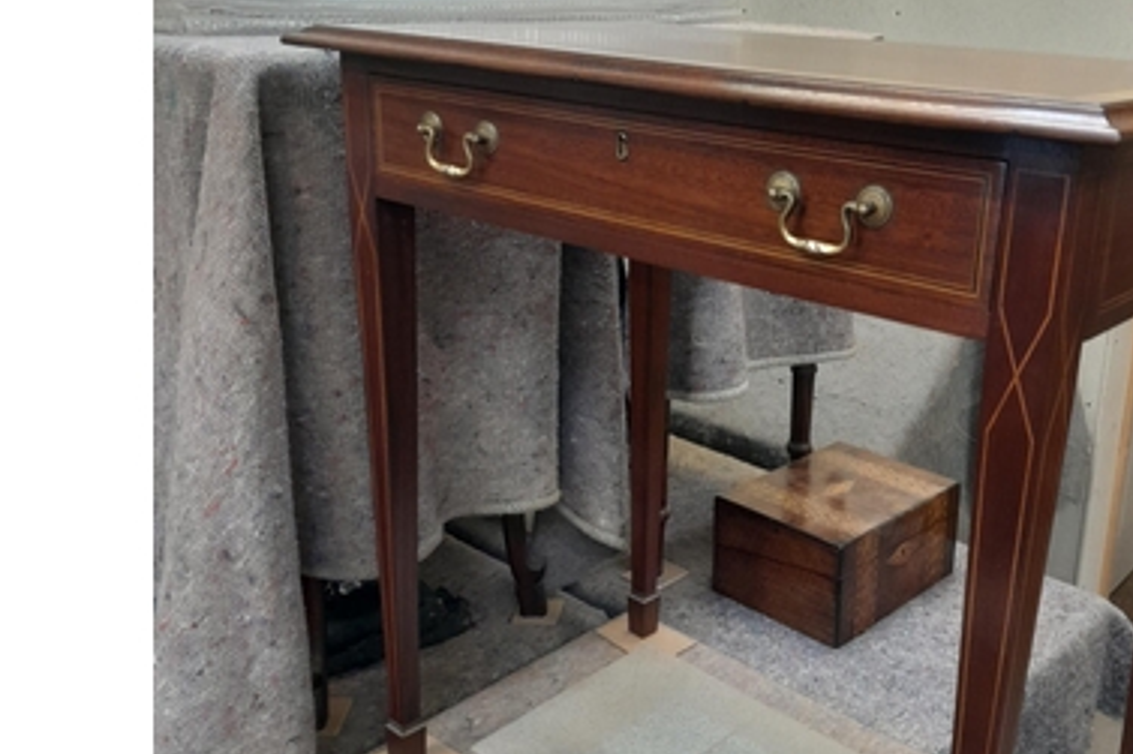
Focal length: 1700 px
width (the wooden box at x=833, y=542): 1.0 ft
estimated depth of the table top at x=836, y=76: 4.4 ft
